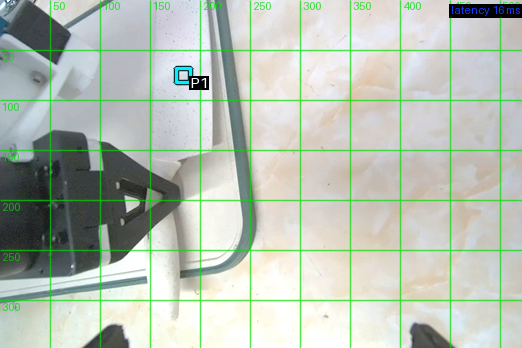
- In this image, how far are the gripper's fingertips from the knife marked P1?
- Approximately 21.5 centimetres.
